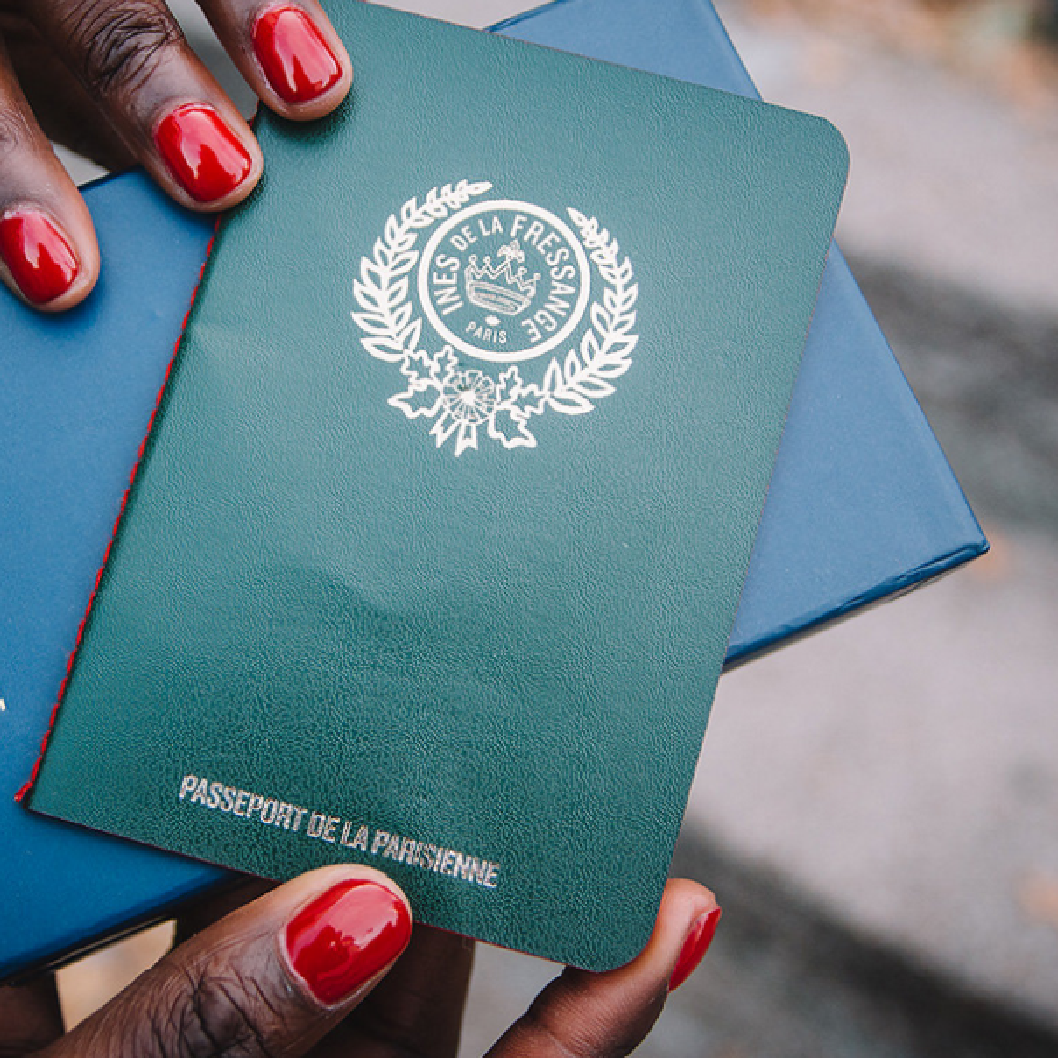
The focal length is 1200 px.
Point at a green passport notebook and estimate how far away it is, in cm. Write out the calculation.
Position in the image: (458, 486)
Opposite edges: (307, 866), (624, 70)
Size in the image = sqrt((624 - 307)**2 + (866 - 70)**2) = 857 px
True size ~ 13.5 cm
Depth = focal length * true size / size in the image = 1200 * 13.5 / 857 = 18.9 cm
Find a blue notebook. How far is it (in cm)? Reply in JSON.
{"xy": [51, 442], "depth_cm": 19.5}
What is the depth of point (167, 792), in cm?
18.4
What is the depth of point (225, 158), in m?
0.195
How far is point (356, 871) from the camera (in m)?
0.178
